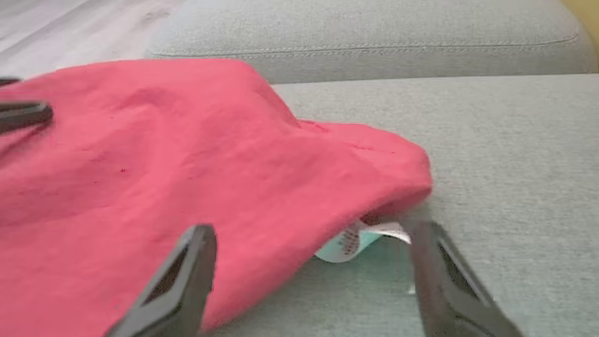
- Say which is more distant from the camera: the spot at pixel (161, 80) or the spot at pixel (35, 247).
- the spot at pixel (161, 80)
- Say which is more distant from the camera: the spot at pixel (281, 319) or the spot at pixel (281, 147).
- the spot at pixel (281, 147)
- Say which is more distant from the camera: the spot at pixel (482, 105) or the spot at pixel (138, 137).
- the spot at pixel (482, 105)
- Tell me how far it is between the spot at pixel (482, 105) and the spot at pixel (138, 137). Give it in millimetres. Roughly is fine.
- about 210mm
